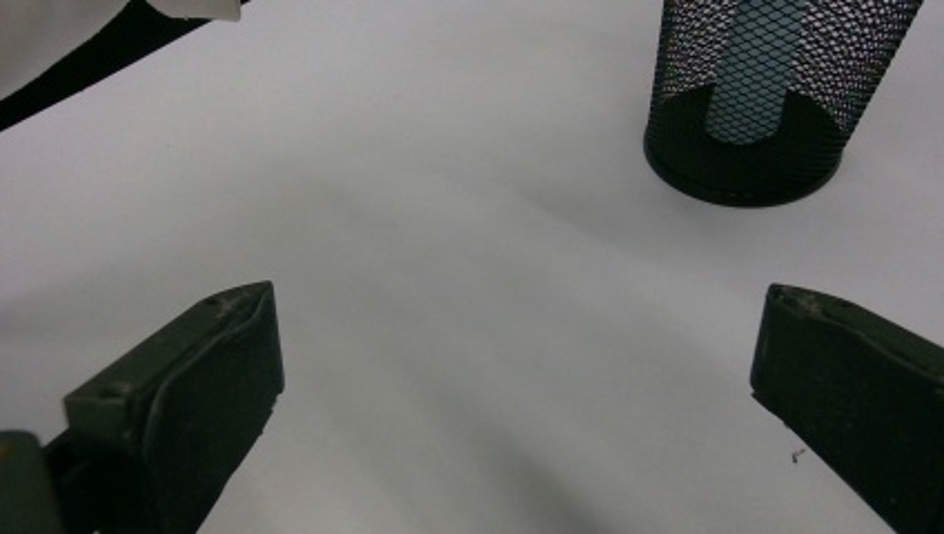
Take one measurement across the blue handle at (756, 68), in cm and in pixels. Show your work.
True span ≈ 2.5 cm
Edges: (720, 60), (790, 77)
Apparent span = sqrt((790 - 720)^2 + (77 - 60)^2) = 72 px
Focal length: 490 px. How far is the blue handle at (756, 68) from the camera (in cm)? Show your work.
Depth = focal length * true span / apparent span = 490 * 2.5 / 72 = 17.0 cm
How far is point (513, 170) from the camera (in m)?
0.245
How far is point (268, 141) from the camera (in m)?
0.303
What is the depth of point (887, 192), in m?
0.196
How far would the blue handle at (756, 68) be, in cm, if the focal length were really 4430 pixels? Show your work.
Depth = focal length * true span / apparent span = 4430 * 2.5 / 72 = 153.8 cm
